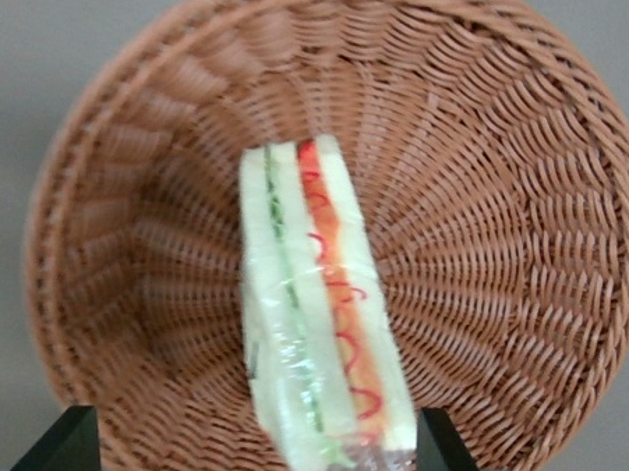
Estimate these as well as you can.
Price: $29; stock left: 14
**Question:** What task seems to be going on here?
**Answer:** The gripper seems to be picking up or putting down an item of food.

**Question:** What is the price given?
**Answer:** The price given is $29.

**Question:** how far away is the sandwich at (320, 321) from the camera in this shot
**Answer:** It's roughly 209 mm from the lens.

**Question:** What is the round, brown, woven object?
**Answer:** It is a wicker basket.

**Question:** The basket at (522, 180): less than 690 mm from camera? (yes/no)
**Answer:** yes

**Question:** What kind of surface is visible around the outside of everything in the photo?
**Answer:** It is a plain grey surface.

